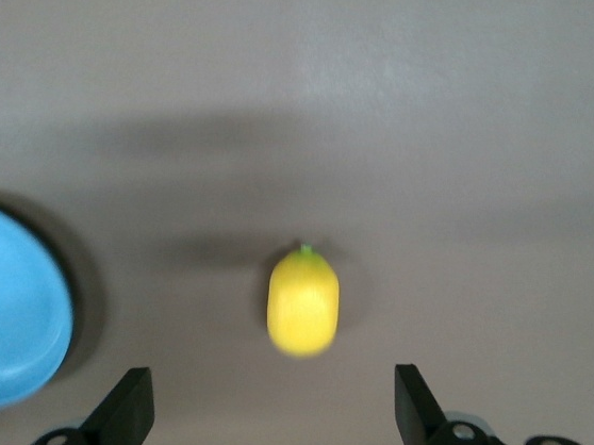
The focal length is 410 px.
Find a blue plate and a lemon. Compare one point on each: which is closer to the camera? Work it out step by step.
Blue plate: at (1, 315), depth ≈ 37.0 cm
Lemon: at (302, 301), depth ≈ 31.5 cm
Compare the depths: 31.5 < 37.0
Closer: lemon
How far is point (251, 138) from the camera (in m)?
0.338
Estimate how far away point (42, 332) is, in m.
0.374
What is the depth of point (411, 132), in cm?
33.8
